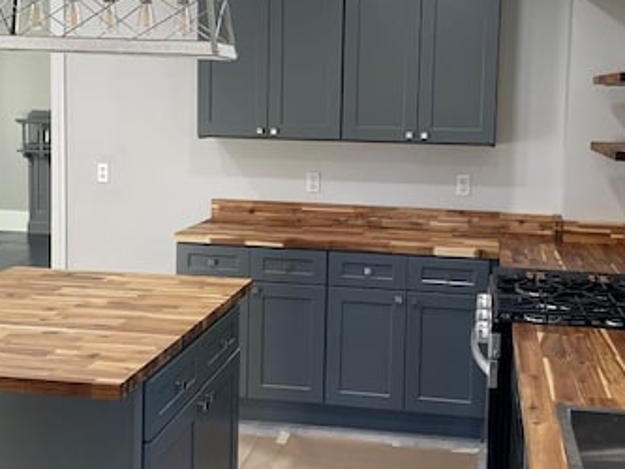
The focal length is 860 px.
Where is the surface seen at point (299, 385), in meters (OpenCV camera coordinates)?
(-0.06, 0.70, 4.08)

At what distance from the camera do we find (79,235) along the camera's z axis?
480cm

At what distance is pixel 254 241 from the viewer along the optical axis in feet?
13.1

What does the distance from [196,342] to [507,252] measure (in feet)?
5.70

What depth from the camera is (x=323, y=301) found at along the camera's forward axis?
13.1 ft

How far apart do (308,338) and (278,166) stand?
99 centimetres

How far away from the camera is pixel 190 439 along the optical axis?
2.55 metres

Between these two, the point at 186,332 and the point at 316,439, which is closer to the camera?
the point at 186,332

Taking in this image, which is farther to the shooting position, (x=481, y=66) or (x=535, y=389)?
(x=481, y=66)

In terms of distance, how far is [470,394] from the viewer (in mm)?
3937

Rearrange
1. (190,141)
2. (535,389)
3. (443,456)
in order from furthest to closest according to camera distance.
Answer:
(190,141), (443,456), (535,389)

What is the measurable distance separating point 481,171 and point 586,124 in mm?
566

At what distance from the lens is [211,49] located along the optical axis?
2.34 m

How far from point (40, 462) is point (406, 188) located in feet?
8.58

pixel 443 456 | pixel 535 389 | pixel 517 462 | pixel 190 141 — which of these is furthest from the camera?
pixel 190 141

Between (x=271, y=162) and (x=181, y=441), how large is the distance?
2.28 meters

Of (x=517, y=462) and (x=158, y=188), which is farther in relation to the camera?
(x=158, y=188)

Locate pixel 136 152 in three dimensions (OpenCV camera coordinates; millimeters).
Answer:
(-958, -447, 4663)

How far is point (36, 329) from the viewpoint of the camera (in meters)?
2.45

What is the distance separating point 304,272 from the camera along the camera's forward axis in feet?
13.1

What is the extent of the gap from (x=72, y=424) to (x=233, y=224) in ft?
7.71

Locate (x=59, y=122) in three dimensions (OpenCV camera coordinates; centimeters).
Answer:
(-139, -62, 471)

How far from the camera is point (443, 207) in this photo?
438cm
